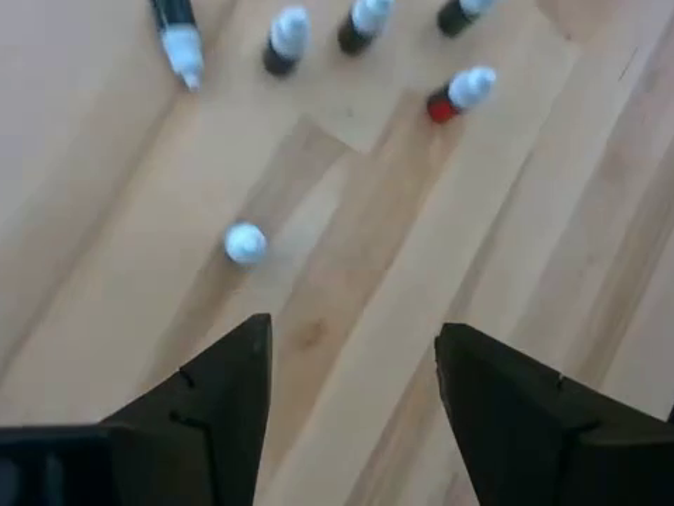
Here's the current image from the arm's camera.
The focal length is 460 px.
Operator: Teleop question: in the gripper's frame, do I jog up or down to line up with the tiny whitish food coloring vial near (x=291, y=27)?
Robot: up
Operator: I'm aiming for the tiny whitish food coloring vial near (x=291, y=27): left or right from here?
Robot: left
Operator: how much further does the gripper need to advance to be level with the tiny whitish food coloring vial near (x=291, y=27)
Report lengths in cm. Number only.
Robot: 12.1
